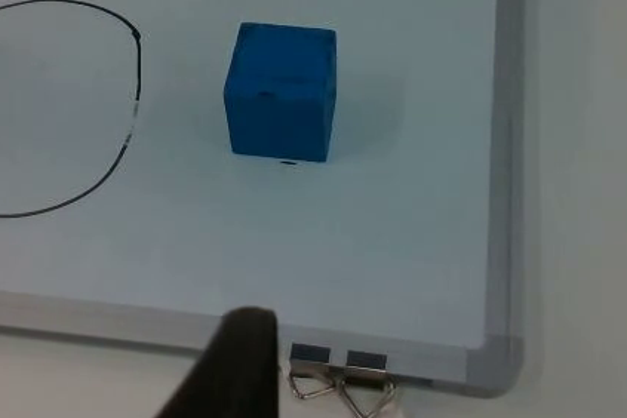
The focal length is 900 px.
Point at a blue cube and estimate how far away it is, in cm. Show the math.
Pixel: (282, 73)
Edge pixels: (274, 157), (286, 25)
Size in pixels = sqrt((286 - 274)^2 + (157 - 25)^2) = 133 px
True size ≈ 6.7 cm
Distance = focal length * true size / size in pixels = 900 * 6.7 / 133 = 45.3 cm
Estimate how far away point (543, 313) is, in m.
0.411
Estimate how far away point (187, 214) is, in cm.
44.8
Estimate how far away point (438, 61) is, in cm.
50.7
